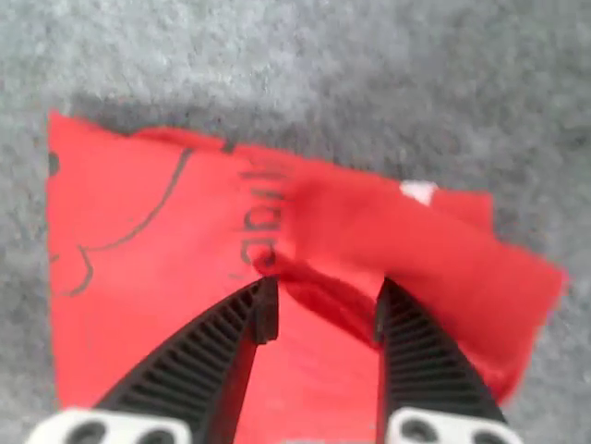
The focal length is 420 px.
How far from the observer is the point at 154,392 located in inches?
3.28

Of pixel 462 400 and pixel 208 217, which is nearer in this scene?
pixel 462 400

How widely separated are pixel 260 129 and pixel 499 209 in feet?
0.310

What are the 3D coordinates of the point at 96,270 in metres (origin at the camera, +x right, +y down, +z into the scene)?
(-0.076, 0.017, 0.151)

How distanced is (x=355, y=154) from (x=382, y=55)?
0.036 meters

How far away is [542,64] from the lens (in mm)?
144

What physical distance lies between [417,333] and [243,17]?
12.1 centimetres

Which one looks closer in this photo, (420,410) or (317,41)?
(420,410)

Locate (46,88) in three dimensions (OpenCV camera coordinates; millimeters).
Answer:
(-100, -52, 161)

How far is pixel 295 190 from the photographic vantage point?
0.146 m

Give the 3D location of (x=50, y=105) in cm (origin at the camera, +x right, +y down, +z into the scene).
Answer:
(-10.0, -4.5, 16.2)

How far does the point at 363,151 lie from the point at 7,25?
143mm

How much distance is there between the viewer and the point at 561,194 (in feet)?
0.503

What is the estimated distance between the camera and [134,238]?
0.491ft

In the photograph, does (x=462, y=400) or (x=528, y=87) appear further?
(x=528, y=87)

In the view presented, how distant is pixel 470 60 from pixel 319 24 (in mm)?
54

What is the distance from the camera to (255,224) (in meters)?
0.149

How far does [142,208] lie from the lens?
148 millimetres

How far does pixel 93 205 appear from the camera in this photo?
14.9 cm

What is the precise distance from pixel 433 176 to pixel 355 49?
54 mm

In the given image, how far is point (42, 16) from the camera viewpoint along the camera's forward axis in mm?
155
